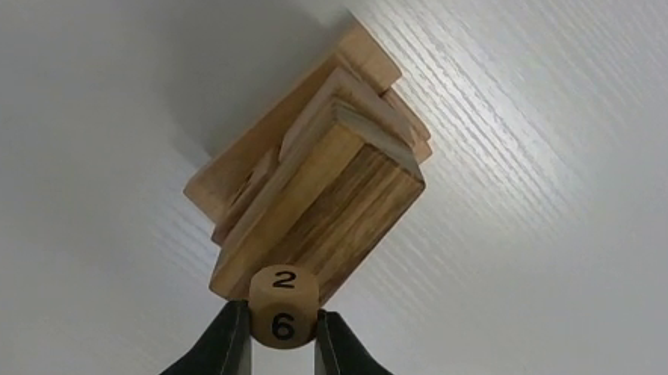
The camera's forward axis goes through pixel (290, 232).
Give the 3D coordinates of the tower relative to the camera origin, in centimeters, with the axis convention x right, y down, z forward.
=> [0.7, -1.1, 15.1]
